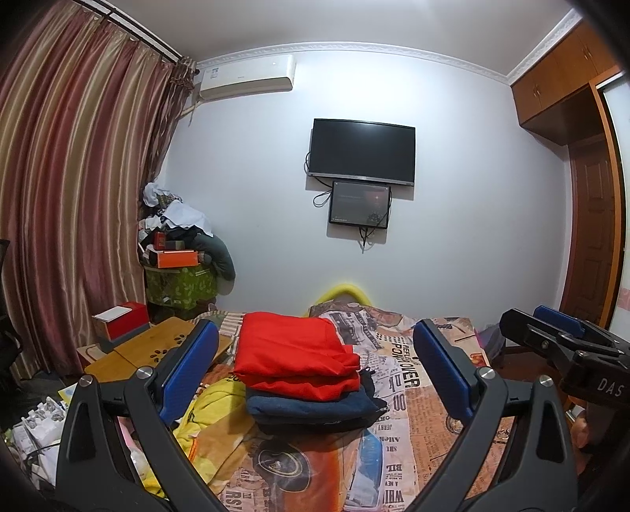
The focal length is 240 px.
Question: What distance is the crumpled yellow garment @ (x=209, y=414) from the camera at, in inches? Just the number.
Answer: 15.8

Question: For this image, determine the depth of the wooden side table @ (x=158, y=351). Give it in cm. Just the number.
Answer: 64.0

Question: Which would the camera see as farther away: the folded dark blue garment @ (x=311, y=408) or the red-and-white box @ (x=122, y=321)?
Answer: red-and-white box

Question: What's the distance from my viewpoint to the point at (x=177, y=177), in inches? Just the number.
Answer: 70.1

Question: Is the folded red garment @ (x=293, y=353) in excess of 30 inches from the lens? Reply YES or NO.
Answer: NO

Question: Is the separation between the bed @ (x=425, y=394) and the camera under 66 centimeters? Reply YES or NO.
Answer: YES

